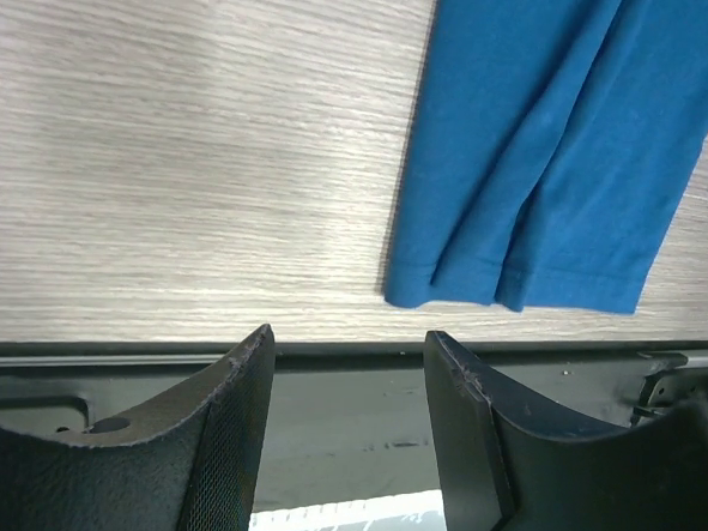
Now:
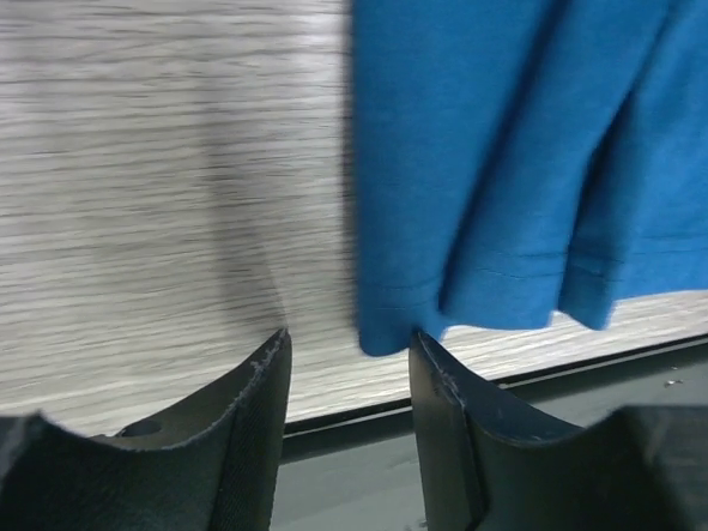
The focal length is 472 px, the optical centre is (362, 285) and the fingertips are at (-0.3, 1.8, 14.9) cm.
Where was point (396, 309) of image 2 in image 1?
[409, 277]
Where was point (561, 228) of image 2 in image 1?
[500, 249]
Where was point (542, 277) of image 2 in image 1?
[488, 274]
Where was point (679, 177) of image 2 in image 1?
[566, 235]
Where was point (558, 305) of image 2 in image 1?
[496, 294]
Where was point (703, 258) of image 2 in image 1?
[581, 287]
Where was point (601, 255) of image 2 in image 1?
[520, 269]
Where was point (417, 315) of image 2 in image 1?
[420, 283]
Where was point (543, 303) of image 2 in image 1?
[487, 290]
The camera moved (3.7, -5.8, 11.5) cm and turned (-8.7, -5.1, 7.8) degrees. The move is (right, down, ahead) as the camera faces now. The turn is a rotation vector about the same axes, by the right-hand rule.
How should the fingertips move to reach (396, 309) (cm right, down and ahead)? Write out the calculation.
Match in image 1: (409, 277)
Lens distortion: small
Without the rotation = (409, 277) rotated by (8.7, 5.1, -7.8) degrees = (446, 195)
Disparity in y = 195 - 309 = -114 px
Pixels from centre = 195 - 285 = -90 px
Depth = (focal length * move down - pixels from centre * move ahead) / disparity = (472 * (-5.8) - (-90) * 11.5) / (-114) = (-2737.6 - (-1035)) / (-114) = -1702.6 / (-114) = 14.9 cm
Right of the camera = (x - centre x) * depth / focal length = (396 - 362) * 14.9 / 472 = 1.1 cm
Down from the camera = (y - centre y) * depth / focal length = (309 - 285) * 14.9 / 472 = 0.8 cm
From the fingertips = (right, down, depth) - fingertips = (1.1, 0.8, 14.9) - (-0.3, 1.8, 14.9) = (1.4, -1.0, 0.0) cm
Would closing now pinch that exact spot? maybe
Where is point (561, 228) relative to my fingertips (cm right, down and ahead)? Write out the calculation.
Match in image 1: (500, 249)
Lens distortion: small
Without the rotation = (500, 249) rotated by (8.7, 5.1, -7.8) degrees = (540, 151)
Disparity in y = 151 - 228 = -77 px
Pixels from centre = 151 - 285 = -134 px
Depth = (focal length * move down - pixels from centre * move ahead) / disparity = (472 * (-5.8) - (-134) * 11.5) / (-77) = (-2737.6 - (-1541)) / (-77) = -1196.6 / (-77) = 15.5 cm
Right of the camera = (x - centre x) * depth / focal length = (561 - 362) * 15.5 / 472 = 6.5 cm
Down from the camera = (y - centre y) * depth / focal length = (228 - 285) * 15.5 / 472 = -1.9 cm
From the fingertips = (right, down, depth) - fingertips = (6.5, -1.9, 15.5) - (-0.3, 1.8, 14.9) = (6.8, -3.7, 0.6) cm
Would closing now pinch that exact spot? no
